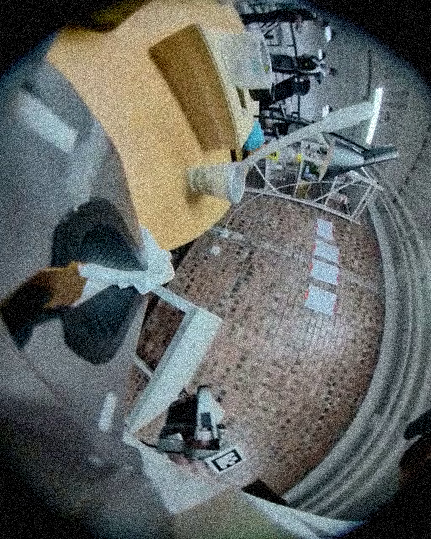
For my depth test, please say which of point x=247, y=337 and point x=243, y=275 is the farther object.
point x=243, y=275

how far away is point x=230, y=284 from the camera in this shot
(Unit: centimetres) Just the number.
119.8

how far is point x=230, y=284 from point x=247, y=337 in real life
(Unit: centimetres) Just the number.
50.3

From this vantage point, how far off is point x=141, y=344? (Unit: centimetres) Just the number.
111.5

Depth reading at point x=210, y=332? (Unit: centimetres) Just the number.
84.6

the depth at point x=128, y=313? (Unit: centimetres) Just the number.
7.4

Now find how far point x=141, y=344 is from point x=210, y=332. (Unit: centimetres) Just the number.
82.2

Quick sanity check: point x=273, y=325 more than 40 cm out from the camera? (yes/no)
Yes

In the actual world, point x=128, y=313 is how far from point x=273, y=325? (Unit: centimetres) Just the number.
113.8

